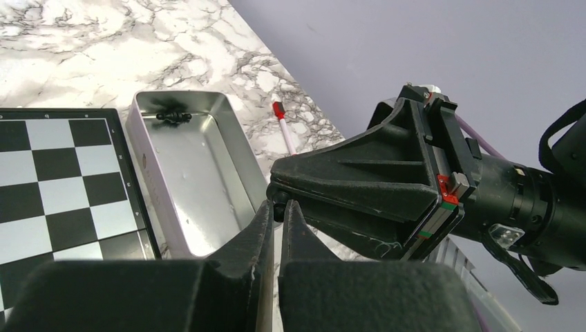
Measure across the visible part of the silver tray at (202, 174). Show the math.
Physical size ≈ 12.6 cm
Edges: (145, 183), (250, 147)
Size in pixels = sqrt((250 - 145)^2 + (183 - 147)^2) = 111 px
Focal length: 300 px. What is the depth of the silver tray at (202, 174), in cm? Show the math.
Depth = focal length * physical size / size in pixels = 300 * 12.6 / 111 = 34.1 cm
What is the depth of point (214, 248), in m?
0.333
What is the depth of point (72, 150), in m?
0.283
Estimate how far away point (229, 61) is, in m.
0.497
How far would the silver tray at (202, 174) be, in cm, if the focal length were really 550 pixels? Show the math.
Depth = focal length * physical size / size in pixels = 550 * 12.6 / 111 = 62.4 cm
